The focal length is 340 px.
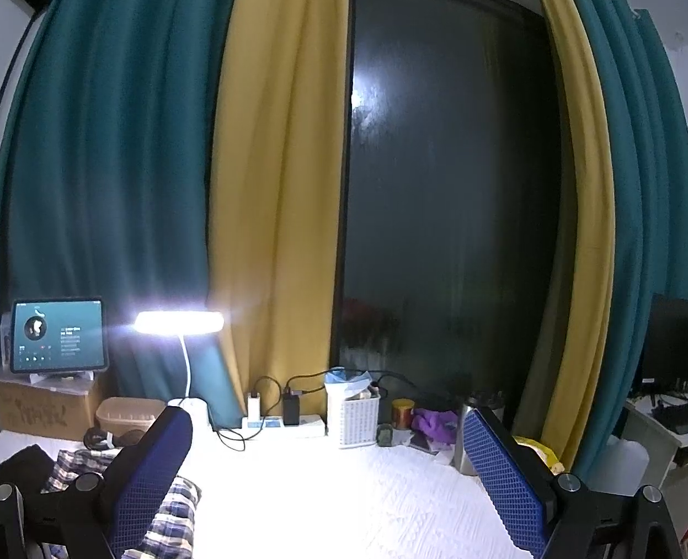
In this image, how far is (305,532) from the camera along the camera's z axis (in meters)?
0.40

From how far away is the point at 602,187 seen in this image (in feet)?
2.18

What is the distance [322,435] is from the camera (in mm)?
723

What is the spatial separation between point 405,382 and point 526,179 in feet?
2.26

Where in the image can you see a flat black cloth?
(8, 479)

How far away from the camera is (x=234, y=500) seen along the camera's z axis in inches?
17.92

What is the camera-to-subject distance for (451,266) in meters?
0.85

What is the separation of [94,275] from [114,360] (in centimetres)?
20.7

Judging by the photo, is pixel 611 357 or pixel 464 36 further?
pixel 464 36

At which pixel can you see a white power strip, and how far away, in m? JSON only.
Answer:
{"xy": [284, 424], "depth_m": 0.715}

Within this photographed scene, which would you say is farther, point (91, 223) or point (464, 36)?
point (464, 36)

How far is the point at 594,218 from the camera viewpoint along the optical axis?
0.68 metres

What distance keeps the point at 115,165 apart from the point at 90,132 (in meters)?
0.15

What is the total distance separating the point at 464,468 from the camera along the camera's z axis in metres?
0.55

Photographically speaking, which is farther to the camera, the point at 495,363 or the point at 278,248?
the point at 495,363

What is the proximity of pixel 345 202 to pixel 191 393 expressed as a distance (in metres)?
0.55

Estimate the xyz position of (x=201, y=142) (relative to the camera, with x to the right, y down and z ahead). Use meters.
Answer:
(-0.263, -0.265, 0.561)

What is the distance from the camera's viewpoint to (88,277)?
0.64 meters

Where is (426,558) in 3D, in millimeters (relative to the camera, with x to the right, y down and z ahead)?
(122, 381, 339)
